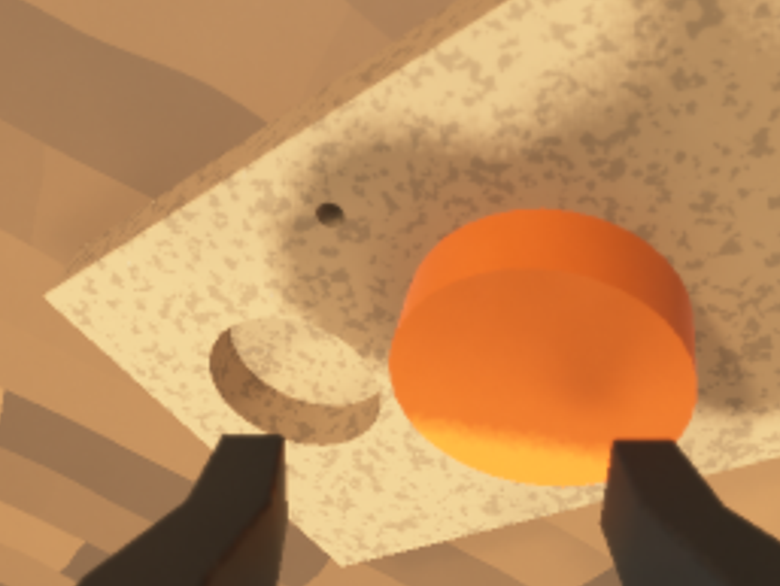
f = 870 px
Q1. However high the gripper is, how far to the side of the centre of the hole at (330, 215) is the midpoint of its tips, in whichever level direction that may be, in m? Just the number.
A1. 0.032

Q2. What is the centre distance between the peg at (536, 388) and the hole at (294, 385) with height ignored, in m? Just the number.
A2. 0.056

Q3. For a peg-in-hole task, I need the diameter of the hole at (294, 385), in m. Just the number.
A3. 0.038

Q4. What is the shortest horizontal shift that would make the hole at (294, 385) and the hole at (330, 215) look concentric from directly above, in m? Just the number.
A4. 0.046

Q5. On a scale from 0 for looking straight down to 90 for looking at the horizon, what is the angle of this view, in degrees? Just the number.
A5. 42

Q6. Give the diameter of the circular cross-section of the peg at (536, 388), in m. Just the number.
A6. 0.051

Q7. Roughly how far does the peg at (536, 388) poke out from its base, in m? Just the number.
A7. 0.016

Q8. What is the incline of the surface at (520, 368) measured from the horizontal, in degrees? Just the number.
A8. 0

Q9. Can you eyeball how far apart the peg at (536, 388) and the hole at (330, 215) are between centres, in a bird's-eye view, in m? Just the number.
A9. 0.043

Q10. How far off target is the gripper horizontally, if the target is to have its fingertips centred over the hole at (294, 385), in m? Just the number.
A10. 0.048

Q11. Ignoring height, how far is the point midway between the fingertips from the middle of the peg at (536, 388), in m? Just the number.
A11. 0.011

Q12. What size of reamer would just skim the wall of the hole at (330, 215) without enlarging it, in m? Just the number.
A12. 0.005

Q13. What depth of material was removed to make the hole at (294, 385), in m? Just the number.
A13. 0.012

